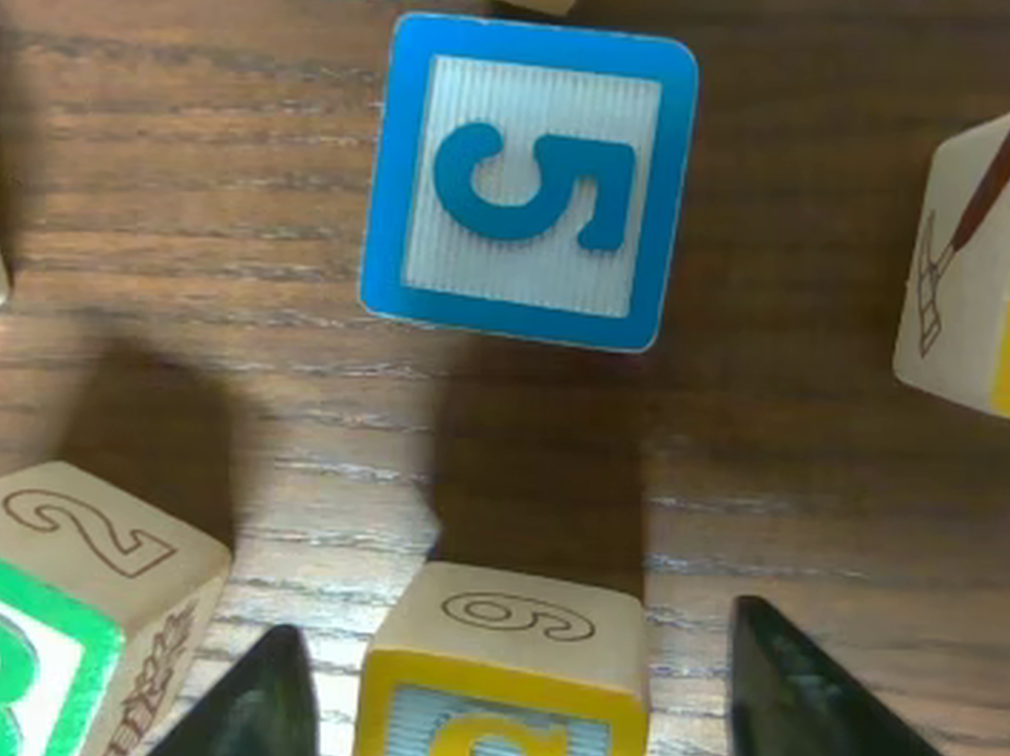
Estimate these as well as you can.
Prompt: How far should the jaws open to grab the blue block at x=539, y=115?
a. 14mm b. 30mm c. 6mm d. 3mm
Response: b

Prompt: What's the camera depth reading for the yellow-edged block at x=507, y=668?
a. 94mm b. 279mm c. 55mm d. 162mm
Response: a

